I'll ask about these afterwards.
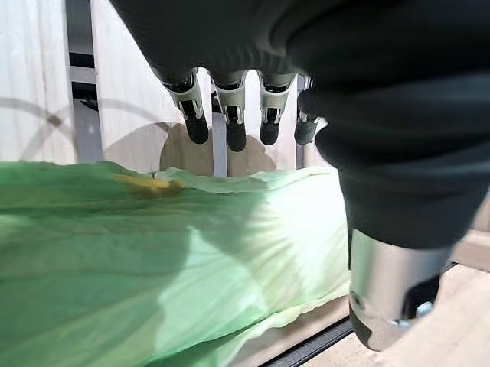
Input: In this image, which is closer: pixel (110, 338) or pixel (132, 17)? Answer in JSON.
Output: {"estimate": "pixel (132, 17)"}
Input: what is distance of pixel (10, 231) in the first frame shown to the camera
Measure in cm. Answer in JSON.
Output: {"estimate_cm": 8.6}
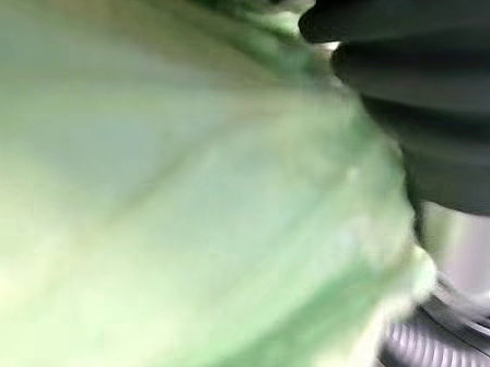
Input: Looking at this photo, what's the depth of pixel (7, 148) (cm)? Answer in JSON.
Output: {"estimate_cm": 6.5}
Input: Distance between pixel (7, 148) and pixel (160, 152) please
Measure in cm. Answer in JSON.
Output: {"estimate_cm": 3.1}
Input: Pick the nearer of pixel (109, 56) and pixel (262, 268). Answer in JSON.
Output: {"estimate": "pixel (109, 56)"}
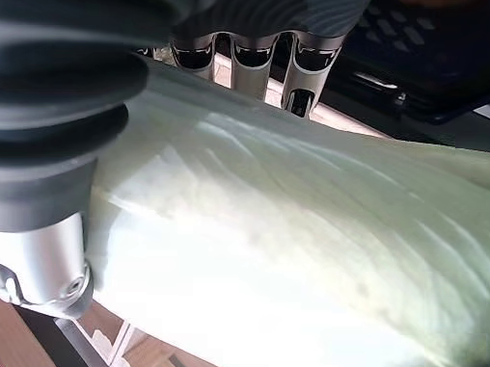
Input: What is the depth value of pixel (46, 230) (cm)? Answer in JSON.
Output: {"estimate_cm": 6.3}
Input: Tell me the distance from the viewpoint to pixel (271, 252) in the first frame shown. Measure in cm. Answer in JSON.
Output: {"estimate_cm": 11.0}
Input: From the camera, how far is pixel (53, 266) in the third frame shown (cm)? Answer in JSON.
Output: {"estimate_cm": 7.0}
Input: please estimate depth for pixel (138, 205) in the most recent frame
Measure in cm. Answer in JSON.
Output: {"estimate_cm": 8.3}
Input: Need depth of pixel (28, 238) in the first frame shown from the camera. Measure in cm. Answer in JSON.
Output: {"estimate_cm": 8.8}
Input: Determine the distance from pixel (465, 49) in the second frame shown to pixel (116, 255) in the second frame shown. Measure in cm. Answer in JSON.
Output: {"estimate_cm": 7.7}
